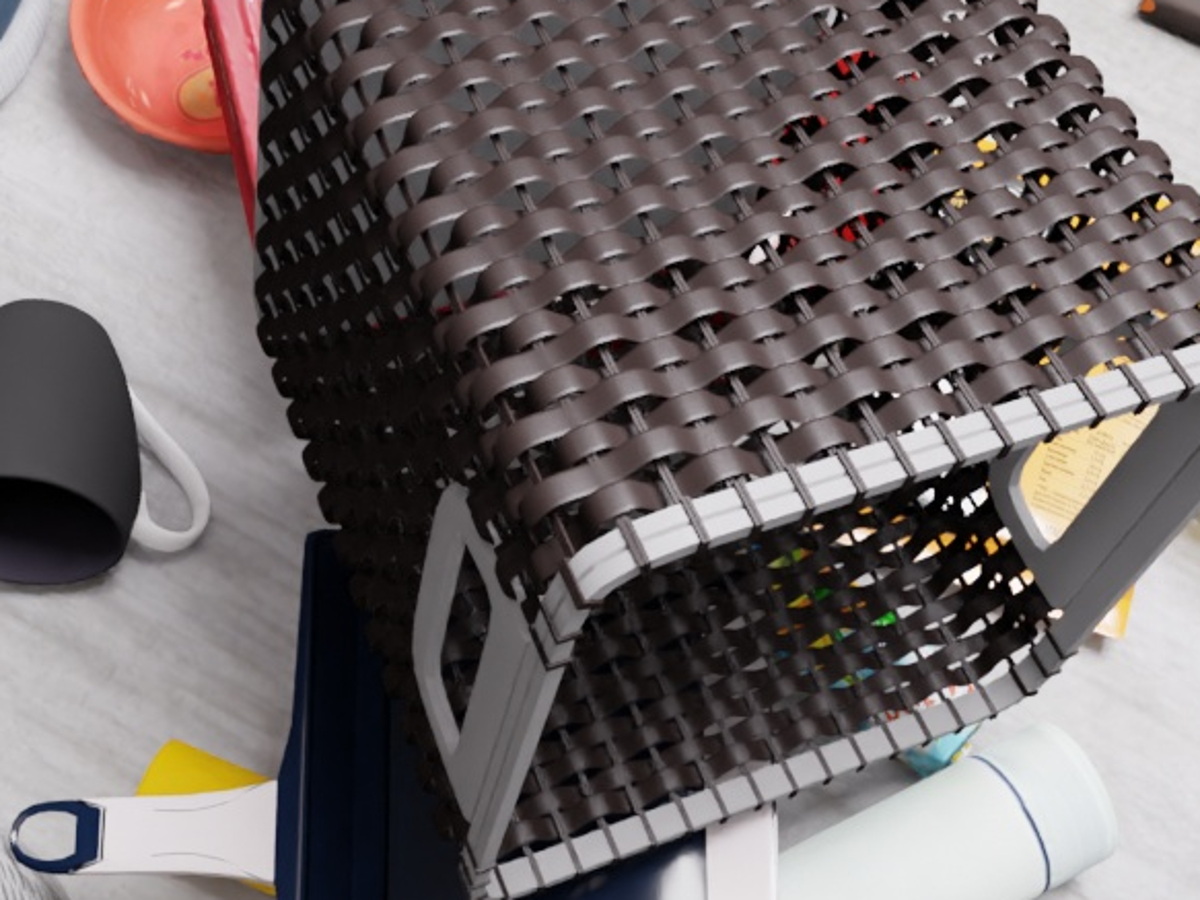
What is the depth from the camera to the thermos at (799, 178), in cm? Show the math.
Edges: (756, 0), (756, 434)
Physical span across the line of sight ≈ 20.2 cm
Span in pixels = 434 - 0 = 434 px
Focal length ≈ 1890 px
Depth = focal length × physical span / span in pixels = 1890 × 20.2 / 434 = 88.0 cm
